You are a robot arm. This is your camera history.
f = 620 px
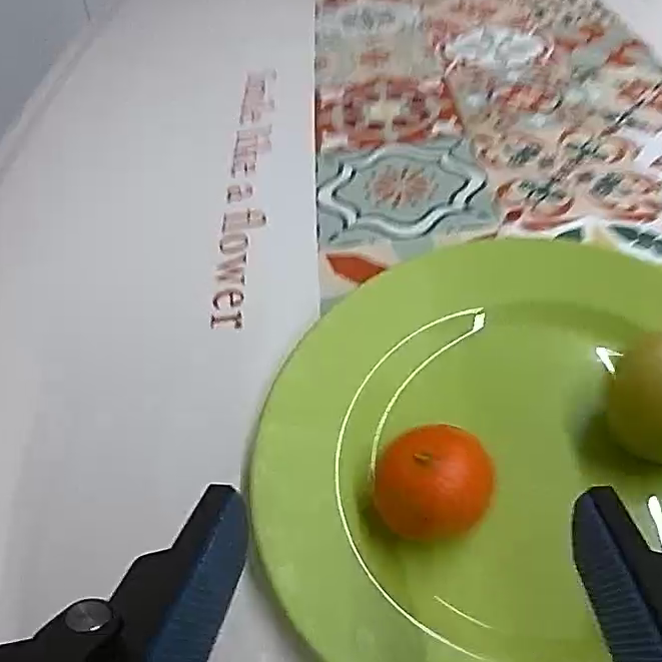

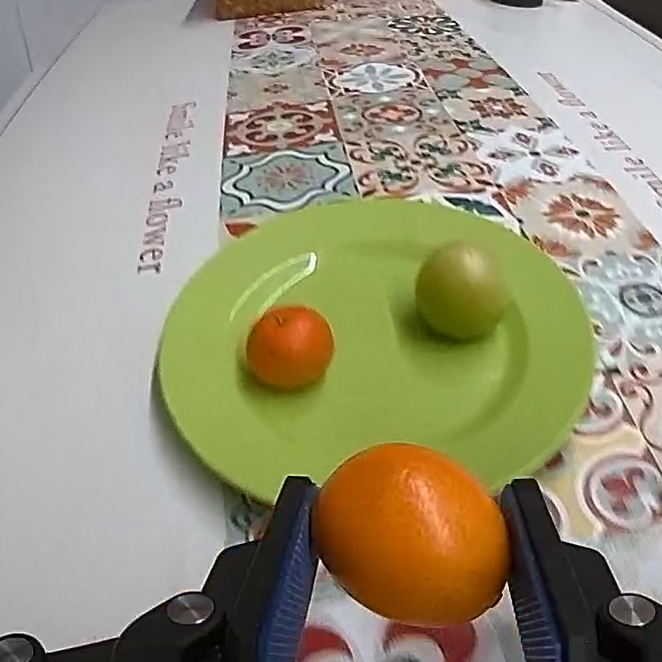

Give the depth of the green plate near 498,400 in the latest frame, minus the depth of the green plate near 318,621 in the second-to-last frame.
4.2 in
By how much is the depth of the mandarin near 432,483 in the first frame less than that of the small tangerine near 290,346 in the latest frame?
3.3 in
